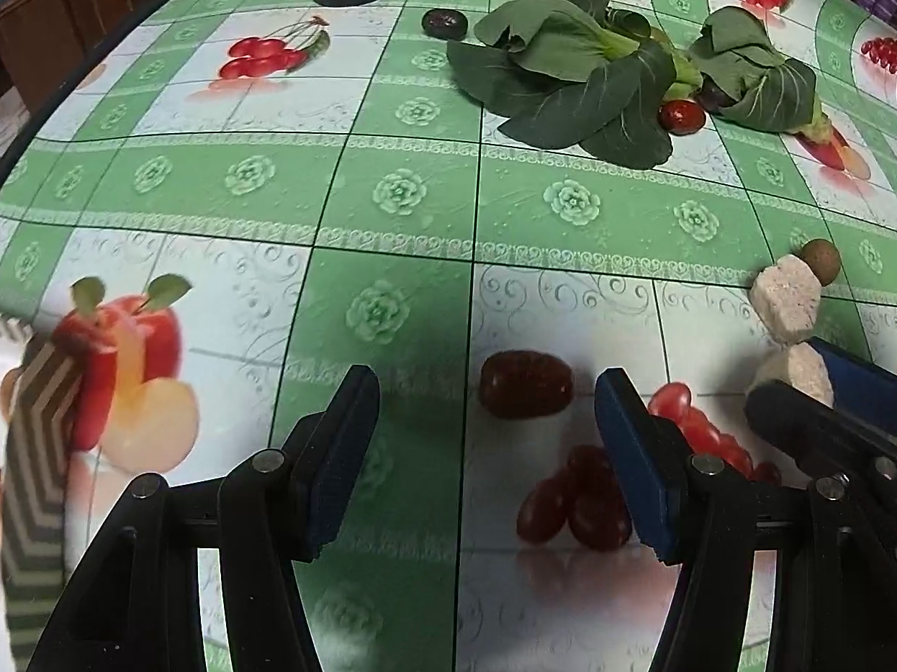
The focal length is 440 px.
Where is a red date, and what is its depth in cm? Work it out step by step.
Position in the image: (525, 384)
Opposite edges: (478, 385), (573, 385)
Size in pixels = 573 - 478 = 95 px
Physical size ≈ 2.7 cm
Distance from the camera = focal length × physical size / size in pixels = 440 × 2.7 / 95 = 12.5 cm
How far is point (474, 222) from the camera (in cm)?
16.6
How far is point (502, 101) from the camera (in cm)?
19.9
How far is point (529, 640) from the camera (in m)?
0.092
